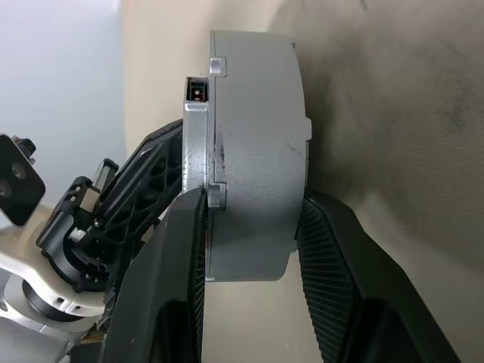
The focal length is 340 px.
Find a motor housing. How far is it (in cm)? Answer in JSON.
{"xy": [262, 161], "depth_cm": 8.6}
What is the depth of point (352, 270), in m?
0.063
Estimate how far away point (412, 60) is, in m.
0.085
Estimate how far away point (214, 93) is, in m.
0.090
